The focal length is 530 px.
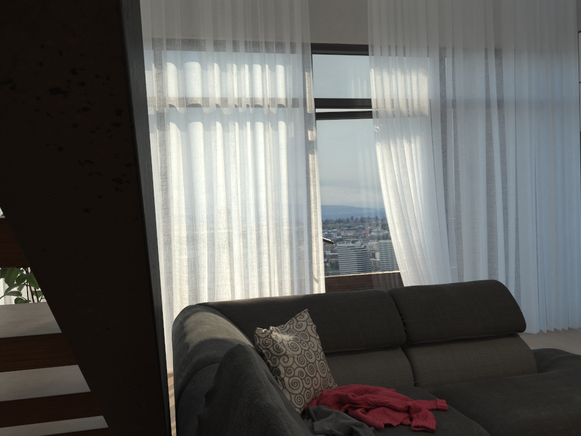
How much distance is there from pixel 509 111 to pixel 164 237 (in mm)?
3012

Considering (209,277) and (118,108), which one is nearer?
(118,108)

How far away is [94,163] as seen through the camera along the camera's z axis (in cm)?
36

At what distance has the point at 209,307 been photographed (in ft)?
8.13

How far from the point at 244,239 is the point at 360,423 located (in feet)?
7.62

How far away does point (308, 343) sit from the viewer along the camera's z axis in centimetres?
224

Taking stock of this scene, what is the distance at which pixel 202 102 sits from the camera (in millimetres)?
3958

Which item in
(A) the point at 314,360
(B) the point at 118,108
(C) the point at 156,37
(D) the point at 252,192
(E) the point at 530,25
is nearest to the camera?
(B) the point at 118,108

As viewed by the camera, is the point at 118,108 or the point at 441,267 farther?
the point at 441,267

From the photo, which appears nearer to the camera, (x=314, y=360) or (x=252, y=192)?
(x=314, y=360)

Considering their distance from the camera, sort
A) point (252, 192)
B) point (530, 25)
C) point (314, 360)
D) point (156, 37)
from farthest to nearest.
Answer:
point (530, 25) > point (252, 192) > point (156, 37) > point (314, 360)

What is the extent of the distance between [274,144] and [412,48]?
1373mm

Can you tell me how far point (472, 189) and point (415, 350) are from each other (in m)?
2.27

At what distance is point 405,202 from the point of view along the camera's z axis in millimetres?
4169

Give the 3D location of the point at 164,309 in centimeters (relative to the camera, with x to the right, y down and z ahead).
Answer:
(-91, 66, 384)

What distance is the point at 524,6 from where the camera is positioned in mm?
4472

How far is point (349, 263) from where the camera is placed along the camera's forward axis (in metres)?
4.65

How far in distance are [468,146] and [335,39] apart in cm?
141

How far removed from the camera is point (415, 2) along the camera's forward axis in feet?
14.0

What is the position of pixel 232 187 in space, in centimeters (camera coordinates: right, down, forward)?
(-43, -23, 394)

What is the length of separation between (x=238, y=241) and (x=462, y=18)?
8.58 ft

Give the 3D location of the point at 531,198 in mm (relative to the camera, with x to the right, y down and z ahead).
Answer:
(2045, -168, 4530)

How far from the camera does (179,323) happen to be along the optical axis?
7.53 ft
